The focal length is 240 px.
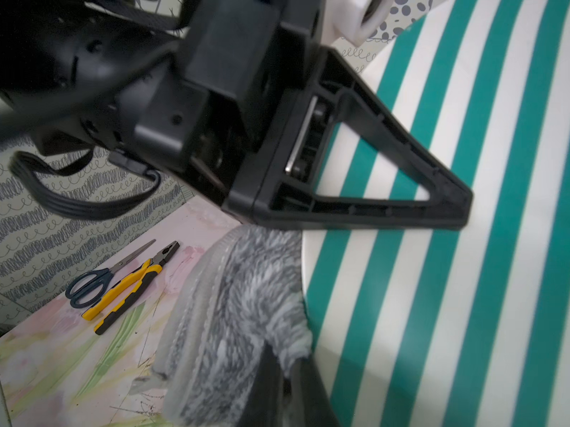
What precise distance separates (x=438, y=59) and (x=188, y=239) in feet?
1.594

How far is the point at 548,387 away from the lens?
8.0cm

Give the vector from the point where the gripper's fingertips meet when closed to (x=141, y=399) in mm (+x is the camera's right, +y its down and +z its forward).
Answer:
(-187, 177, 219)

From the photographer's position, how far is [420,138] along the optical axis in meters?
0.104

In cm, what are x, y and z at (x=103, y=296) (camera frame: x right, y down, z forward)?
(-31.1, 13.2, 41.0)

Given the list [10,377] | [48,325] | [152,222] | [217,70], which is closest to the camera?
[217,70]

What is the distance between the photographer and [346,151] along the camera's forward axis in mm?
107

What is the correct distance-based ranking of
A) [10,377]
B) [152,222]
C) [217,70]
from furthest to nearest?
[152,222] → [10,377] → [217,70]

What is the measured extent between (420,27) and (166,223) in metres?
0.543

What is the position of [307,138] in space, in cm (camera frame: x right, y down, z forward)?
(0.8, -2.6, 8.9)

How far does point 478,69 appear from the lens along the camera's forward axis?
10.8 centimetres

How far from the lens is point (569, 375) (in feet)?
0.261

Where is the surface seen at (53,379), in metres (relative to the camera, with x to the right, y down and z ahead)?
(-0.325, 0.217, 0.338)

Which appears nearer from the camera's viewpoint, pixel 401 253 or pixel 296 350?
pixel 296 350

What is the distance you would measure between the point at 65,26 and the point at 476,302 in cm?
18.1

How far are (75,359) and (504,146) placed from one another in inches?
20.67

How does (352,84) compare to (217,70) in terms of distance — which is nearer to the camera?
(217,70)

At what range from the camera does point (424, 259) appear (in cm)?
9.3

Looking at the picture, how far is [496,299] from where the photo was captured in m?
0.088

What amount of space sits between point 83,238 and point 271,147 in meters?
0.569

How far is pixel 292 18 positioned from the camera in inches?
2.74

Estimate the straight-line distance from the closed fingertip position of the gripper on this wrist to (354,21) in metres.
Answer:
0.154

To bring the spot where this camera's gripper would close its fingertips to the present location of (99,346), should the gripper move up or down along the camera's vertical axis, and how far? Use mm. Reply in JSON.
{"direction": "down", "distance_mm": 139}

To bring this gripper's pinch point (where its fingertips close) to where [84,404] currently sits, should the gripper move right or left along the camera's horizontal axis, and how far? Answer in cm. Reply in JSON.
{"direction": "left", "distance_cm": 26.2}

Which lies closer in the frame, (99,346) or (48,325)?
(99,346)

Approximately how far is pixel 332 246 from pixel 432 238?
4.0 centimetres

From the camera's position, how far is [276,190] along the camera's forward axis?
7.8 centimetres
